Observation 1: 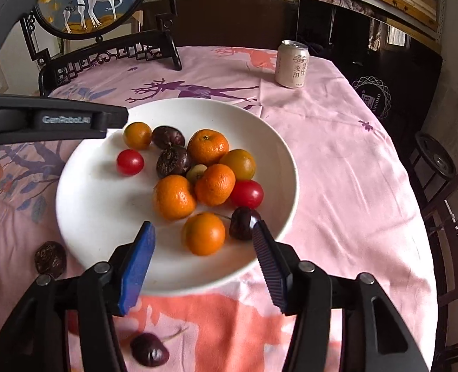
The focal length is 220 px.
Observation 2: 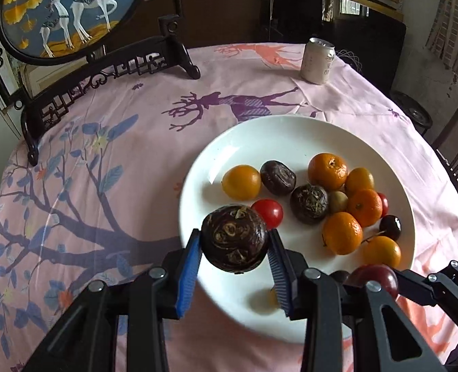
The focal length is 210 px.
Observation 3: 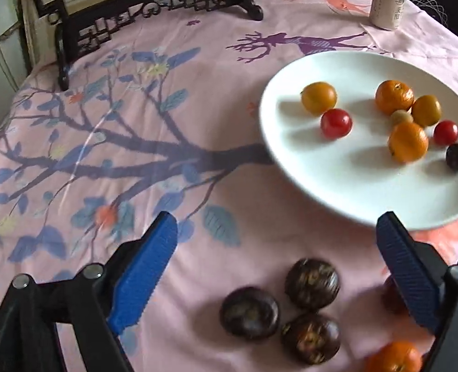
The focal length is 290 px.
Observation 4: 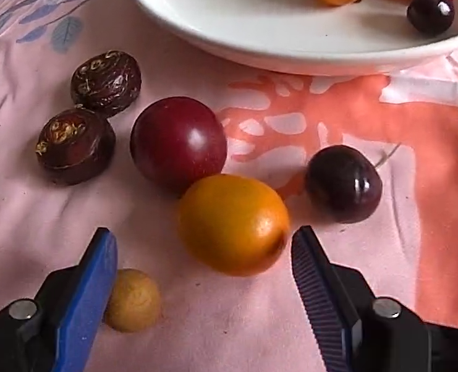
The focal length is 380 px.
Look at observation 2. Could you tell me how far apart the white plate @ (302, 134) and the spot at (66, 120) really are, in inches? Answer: 17.3
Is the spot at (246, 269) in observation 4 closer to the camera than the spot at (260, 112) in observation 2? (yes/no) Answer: yes
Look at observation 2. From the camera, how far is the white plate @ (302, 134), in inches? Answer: 10.0
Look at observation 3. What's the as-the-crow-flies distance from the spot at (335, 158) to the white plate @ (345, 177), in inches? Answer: 0.9
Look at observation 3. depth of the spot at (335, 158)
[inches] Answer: 10.1
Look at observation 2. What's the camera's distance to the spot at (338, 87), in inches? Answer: 14.4
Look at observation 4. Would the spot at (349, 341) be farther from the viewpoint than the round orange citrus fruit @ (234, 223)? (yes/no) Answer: no
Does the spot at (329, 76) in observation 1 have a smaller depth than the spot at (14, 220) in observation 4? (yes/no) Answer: no
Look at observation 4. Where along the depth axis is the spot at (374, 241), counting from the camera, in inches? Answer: 5.5
